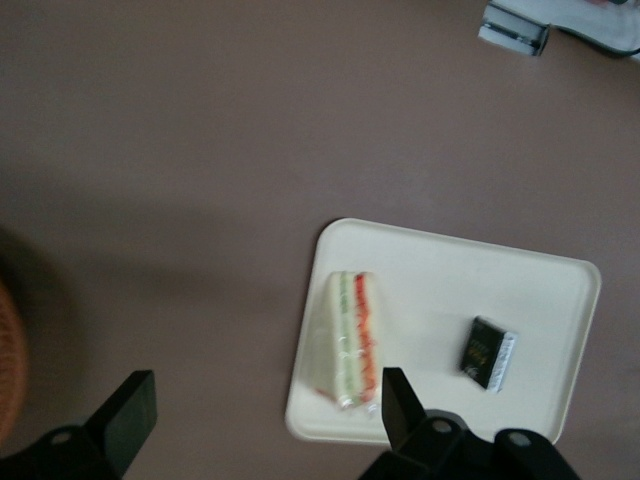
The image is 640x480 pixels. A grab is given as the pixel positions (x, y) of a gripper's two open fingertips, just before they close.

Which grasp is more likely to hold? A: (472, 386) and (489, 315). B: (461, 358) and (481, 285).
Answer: A

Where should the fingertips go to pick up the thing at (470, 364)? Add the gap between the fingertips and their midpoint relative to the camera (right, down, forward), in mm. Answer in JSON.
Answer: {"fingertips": [[473, 386], [492, 315]], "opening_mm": 90, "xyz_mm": [193, 128, 465]}

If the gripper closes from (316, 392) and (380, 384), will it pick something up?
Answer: Yes

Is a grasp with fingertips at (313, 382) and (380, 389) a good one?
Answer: Yes

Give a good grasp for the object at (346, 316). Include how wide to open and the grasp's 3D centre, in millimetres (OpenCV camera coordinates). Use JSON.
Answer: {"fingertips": [[314, 386], [389, 356]], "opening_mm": 81, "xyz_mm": [30, 126, 386]}

